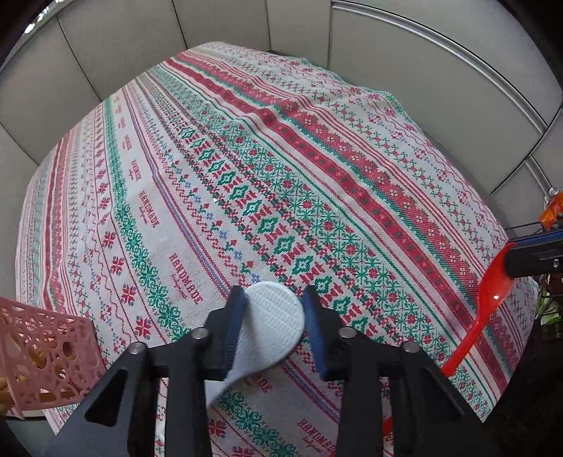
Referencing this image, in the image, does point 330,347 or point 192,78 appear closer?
point 330,347

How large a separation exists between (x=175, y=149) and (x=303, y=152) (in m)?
0.128

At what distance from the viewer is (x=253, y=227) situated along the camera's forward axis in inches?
5.79

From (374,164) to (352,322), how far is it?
12.9cm

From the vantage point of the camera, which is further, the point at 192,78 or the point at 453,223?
the point at 192,78

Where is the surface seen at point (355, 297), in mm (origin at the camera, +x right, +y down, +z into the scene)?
(51, 39, 128)

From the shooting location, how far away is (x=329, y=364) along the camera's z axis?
2.54 inches

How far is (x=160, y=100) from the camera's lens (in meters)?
0.246

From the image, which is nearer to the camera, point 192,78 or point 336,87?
point 336,87

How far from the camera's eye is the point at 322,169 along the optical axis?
0.164 metres

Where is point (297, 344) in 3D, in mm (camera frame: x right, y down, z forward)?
(13, 65, 119)

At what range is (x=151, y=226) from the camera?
15.4 centimetres

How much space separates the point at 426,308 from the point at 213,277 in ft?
0.497

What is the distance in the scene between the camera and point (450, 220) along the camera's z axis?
14.2cm

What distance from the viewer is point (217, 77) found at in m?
0.249

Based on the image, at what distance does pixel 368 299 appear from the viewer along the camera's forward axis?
0.126 metres

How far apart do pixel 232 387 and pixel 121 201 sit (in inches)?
7.23

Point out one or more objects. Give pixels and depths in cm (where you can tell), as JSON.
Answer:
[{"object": "patterned tablecloth", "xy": [246, 158], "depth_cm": 17.1}, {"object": "white spoon", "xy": [271, 326], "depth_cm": 11.5}, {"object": "pink perforated basket", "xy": [38, 352]}, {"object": "red spoon", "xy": [489, 298]}]
